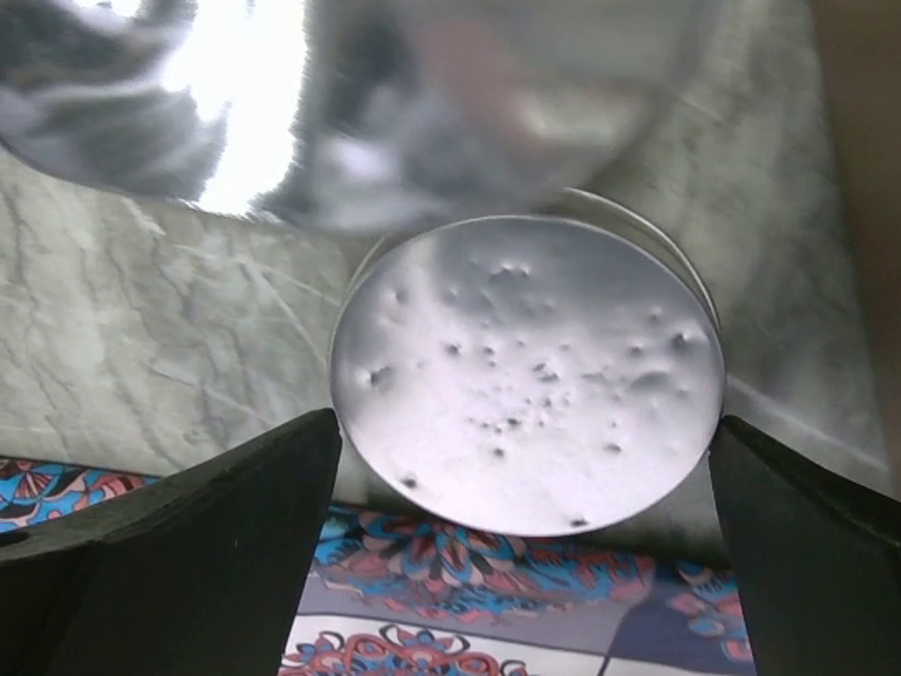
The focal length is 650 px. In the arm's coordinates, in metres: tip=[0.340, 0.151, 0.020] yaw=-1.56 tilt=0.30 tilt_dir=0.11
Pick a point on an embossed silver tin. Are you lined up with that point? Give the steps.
Embossed silver tin: at (527, 366)
Spot straight below the gripper: (519, 429)
Gap right in the picture ≈ 0.002 m
Gap up in the picture ≈ 0.021 m
Picture right, in the arm's axes = (cos(yaw), sin(yaw)) = (cos(-1.56), sin(-1.56)) = (0.011, -1.000)
Picture up, in the arm's axes = (-sin(yaw), cos(yaw)) = (1.000, 0.011)
Move = gap right × picture right + gap up × picture up = 0.002 × (0.011, -1.000) + 0.021 × (1.000, 0.011) = (0.021, -0.002) m
New position = tip + move = (0.340, 0.151) + (0.021, -0.002) = (0.361, 0.149) m
Distance to move = √(0.021² + (-0.002)²) = 0.021 m
Lined up (within 0.02 m)? 0.021 ≥ 0.02, so no
